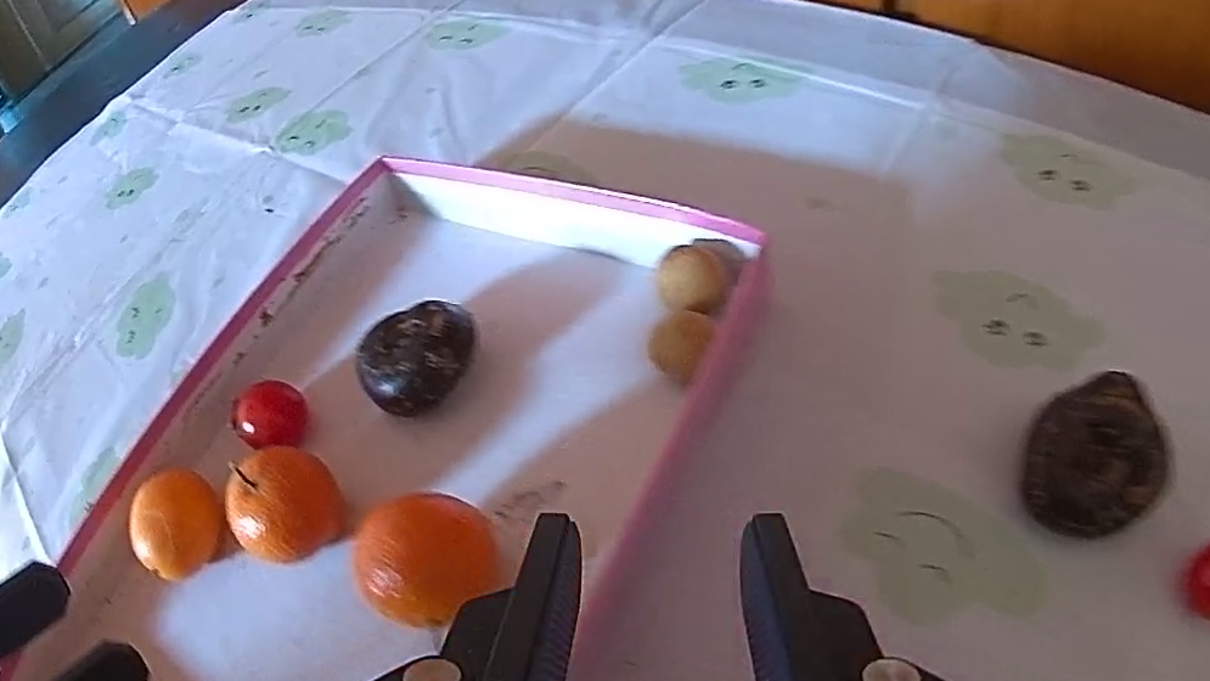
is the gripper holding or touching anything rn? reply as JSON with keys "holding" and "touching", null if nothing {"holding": null, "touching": null}
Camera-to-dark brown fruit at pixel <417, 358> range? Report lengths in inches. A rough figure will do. 9 inches
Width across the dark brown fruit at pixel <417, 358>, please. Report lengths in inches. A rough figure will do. 2 inches
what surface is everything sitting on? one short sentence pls It's a table covered with a white cloth printed with pale green smiley cloud shapes.
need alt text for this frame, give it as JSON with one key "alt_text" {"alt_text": "Open gripper jaws in front of a shallow pink-rimmed box holding orange, red, tan and dark round fruit, with another dark fruit outside the box"}
